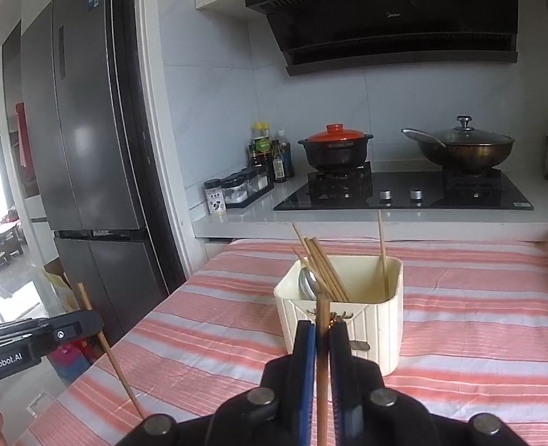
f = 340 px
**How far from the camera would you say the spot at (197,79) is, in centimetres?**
Roughly 105.1 centimetres.

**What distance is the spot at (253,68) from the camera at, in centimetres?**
The camera is 138.1 centimetres from the spot at (253,68).

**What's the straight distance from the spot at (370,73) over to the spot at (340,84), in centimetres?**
That's roughly 13.1 centimetres.

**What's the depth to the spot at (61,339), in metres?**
I'd estimate 0.192 metres.

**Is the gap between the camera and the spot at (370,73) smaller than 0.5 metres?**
no

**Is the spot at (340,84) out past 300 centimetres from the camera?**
no

